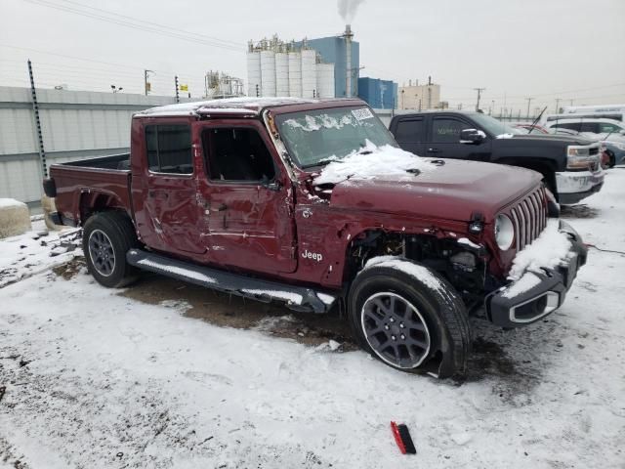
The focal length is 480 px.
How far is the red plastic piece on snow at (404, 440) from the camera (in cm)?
278.4
